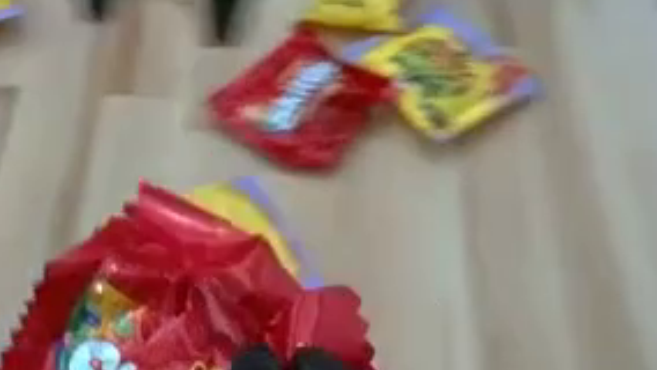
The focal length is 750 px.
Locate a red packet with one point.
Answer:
(146,368)

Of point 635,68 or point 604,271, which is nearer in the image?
point 604,271

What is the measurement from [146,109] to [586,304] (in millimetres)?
226

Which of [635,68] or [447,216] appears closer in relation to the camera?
[447,216]

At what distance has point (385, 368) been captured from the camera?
1.020ft

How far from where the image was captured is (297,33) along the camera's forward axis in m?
0.41

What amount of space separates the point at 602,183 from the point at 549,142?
0.03 meters

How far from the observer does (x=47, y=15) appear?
0.41 meters

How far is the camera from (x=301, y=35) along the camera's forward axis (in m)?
0.41

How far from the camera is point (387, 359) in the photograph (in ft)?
1.03

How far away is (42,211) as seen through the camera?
0.33 m

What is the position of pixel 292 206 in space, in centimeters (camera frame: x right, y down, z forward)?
(-1.8, 1.1, 35.4)

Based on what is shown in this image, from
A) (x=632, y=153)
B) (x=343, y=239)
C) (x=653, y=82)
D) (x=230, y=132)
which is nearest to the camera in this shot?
(x=343, y=239)

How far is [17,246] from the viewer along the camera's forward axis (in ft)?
1.04

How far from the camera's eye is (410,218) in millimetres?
360

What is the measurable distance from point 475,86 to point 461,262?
0.10 metres

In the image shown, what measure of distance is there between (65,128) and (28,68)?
0.05 meters

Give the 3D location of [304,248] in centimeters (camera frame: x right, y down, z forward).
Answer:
(-1.2, 2.9, 34.0)
